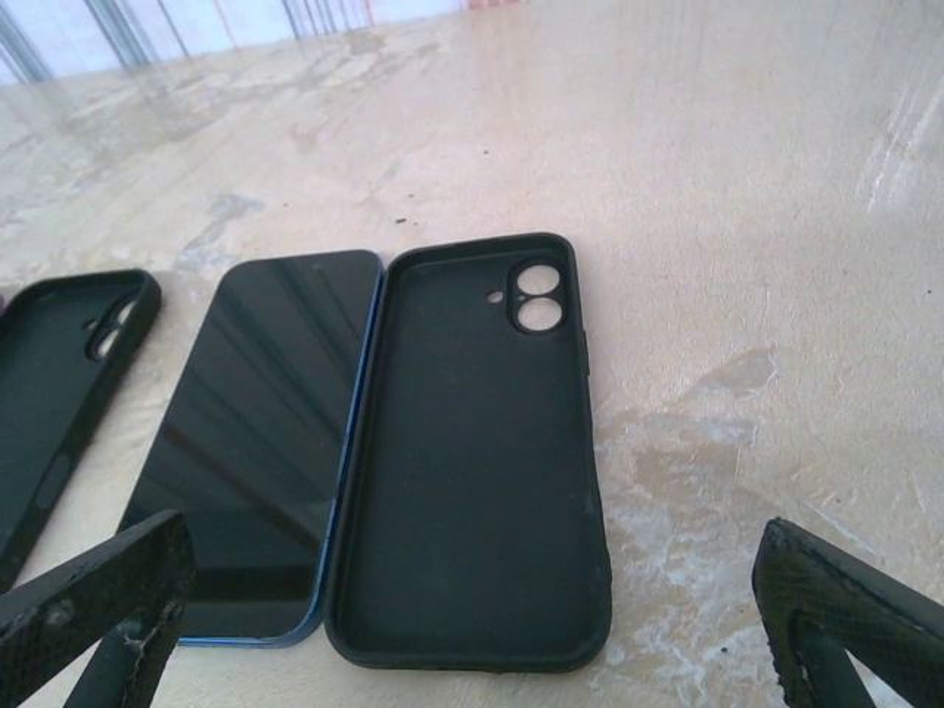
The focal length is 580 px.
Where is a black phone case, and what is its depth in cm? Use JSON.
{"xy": [469, 561], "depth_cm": 16.1}
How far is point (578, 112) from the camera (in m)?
0.294
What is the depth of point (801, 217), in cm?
22.4
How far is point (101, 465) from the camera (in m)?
0.204
